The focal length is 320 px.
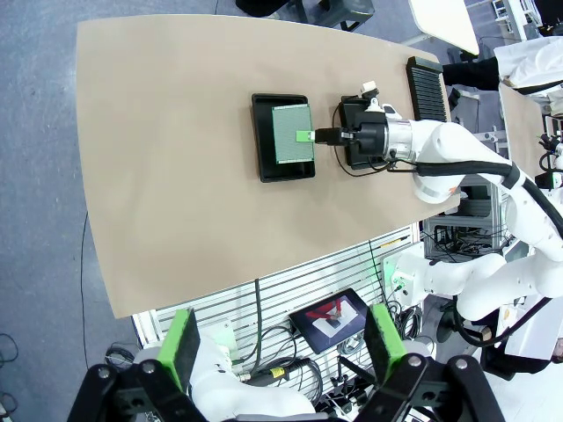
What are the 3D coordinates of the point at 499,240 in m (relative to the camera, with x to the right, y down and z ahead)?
(1.415, 0.146, 1.673)

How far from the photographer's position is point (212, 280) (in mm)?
639

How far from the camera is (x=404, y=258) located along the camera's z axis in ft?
3.497

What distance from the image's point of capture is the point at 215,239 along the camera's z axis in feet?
2.103

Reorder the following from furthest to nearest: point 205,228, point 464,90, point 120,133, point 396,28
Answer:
point 464,90 → point 396,28 → point 205,228 → point 120,133

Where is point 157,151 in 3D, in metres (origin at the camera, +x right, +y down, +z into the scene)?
(-0.224, -0.125, 0.567)

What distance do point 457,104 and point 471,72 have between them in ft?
1.646

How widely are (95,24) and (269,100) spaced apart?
1.354 feet

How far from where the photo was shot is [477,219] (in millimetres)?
1736

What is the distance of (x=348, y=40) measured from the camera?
2.695 feet

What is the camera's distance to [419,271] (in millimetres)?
1008

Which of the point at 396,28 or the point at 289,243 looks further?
the point at 396,28

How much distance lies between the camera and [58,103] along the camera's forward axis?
3.763ft

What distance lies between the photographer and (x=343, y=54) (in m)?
0.826

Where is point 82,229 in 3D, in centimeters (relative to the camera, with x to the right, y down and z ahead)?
(-88.0, 5.2, 125.9)

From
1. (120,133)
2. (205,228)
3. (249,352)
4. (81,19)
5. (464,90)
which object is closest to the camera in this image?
(120,133)

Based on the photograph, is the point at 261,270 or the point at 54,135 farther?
the point at 54,135

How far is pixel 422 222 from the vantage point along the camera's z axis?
2.239 meters

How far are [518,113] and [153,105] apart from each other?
2.033 metres

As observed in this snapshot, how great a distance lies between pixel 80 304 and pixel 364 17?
2065 mm

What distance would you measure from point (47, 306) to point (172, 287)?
3.531 feet

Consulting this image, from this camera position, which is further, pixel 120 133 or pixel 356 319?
pixel 356 319

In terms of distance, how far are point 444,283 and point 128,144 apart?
978mm
